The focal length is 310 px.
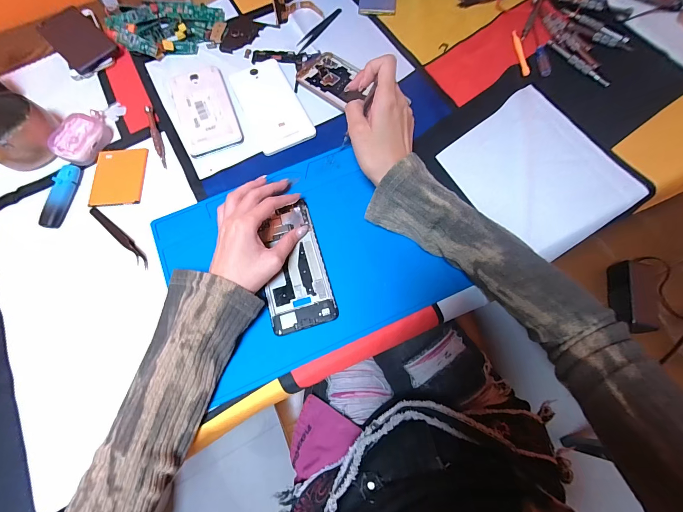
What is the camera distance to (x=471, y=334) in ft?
2.099

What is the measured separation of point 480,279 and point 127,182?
44.0 cm

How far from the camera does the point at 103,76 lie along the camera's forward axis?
0.471 meters

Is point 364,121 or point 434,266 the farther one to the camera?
point 434,266

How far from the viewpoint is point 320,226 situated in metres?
0.373

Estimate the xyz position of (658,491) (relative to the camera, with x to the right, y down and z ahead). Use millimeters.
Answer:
(202, 150, 200)

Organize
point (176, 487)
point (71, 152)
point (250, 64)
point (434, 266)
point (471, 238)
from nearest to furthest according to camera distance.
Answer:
point (471, 238) → point (434, 266) → point (71, 152) → point (250, 64) → point (176, 487)

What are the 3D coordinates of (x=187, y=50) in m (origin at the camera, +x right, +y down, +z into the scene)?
(-0.234, -0.313, 0.479)

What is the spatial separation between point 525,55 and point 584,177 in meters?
0.209

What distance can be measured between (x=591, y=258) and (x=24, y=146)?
1008 millimetres

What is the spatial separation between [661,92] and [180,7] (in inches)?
27.54

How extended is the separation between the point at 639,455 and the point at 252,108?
513 millimetres

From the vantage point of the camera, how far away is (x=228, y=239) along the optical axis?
31.3cm

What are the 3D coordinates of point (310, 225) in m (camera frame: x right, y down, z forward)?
(-0.036, -0.036, 0.372)

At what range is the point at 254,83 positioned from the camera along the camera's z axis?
17.46 inches

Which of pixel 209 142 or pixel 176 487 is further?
pixel 176 487

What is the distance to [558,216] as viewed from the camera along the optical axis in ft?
1.218

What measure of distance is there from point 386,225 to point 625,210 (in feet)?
0.957

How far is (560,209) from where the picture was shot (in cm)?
37.4

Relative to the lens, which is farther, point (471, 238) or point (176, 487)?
point (176, 487)

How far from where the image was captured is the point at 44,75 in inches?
18.59

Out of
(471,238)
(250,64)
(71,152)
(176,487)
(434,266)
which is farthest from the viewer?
(176,487)

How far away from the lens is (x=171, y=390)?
0.278 m
